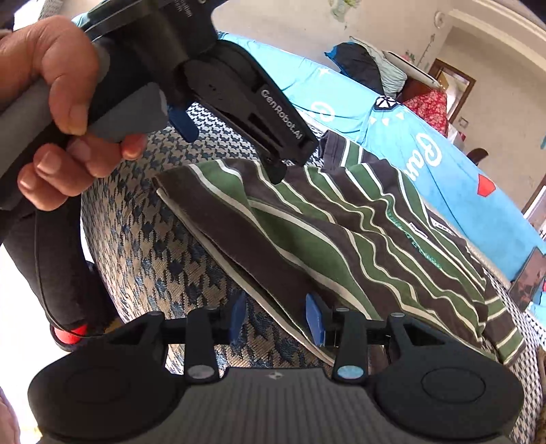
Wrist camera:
Camera-wise, point (162, 46) or point (393, 169), which is closer?
[A] point (393, 169)
[B] point (162, 46)
Answer: B
How far off is point (264, 342) from whoever took this picture?
[A] 0.492m
[B] 0.158m
[C] 0.279m
Answer: B
How much greater is the camera distance to point (183, 160) than to point (188, 209)?
[A] 0.039m
[B] 0.057m
Answer: B
What distance separates point (478, 328) from the camera?
[A] 0.233m
[B] 0.145m
Answer: A
Find the distance between point (361, 264) and the camera.
[A] 0.410m
[B] 0.231m
[C] 0.130m
Answer: B
Estimate, in the real 3D scene, the distance from point (183, 160) to point (361, 264).
[A] 0.466m
[B] 0.217m
Answer: B
